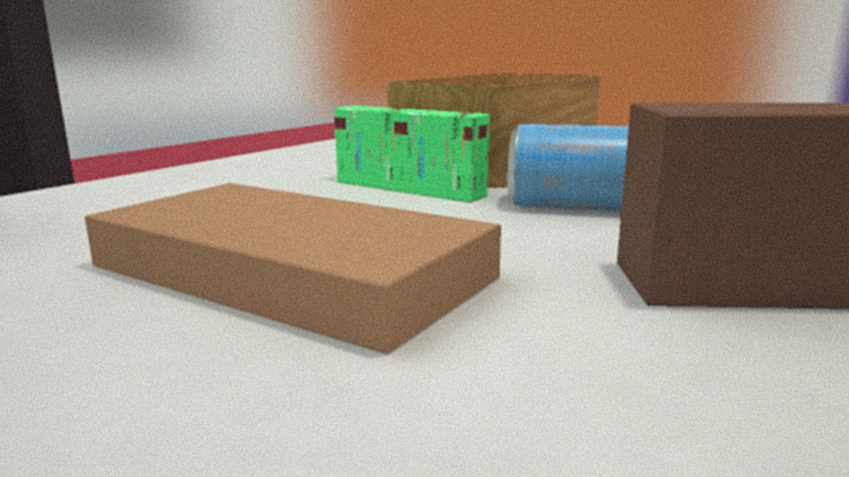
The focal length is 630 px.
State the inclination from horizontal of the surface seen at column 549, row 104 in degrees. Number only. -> 90
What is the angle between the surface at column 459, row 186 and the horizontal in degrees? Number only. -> 90
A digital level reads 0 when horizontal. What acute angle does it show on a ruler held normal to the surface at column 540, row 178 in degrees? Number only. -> 7
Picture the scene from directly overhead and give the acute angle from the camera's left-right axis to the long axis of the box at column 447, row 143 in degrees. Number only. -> 35
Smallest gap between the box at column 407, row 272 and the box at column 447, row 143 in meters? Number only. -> 0.120
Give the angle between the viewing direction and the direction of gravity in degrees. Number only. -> 73
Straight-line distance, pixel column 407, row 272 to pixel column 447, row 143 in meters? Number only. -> 0.219
